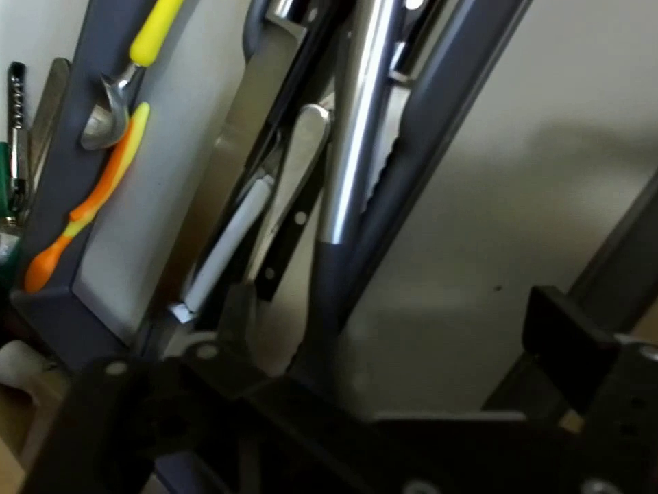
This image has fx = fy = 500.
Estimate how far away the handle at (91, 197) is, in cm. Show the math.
True size: about 16.3 cm
Edge pixels: (27, 291), (149, 115)
Size in the image = sqrt((149 - 27)^2 + (291 - 115)^2) = 214 px
Depth = focal length * true size / size in the image = 500 * 16.3 / 214 = 38.1 cm
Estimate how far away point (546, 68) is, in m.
0.23
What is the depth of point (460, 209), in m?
0.26
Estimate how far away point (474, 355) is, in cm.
25.7
